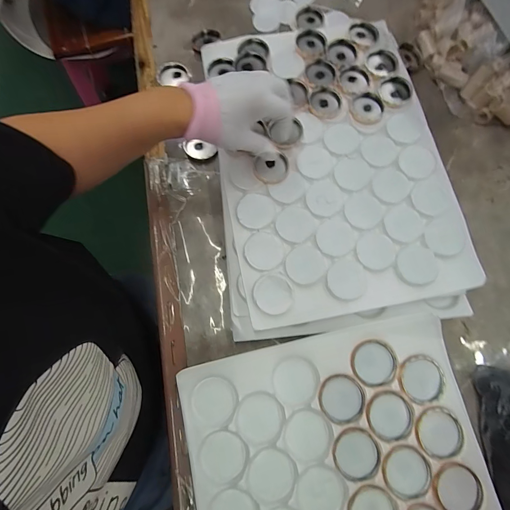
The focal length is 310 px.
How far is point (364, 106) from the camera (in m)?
0.446
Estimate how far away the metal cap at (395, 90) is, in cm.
44.8
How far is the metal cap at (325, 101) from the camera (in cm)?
45.0
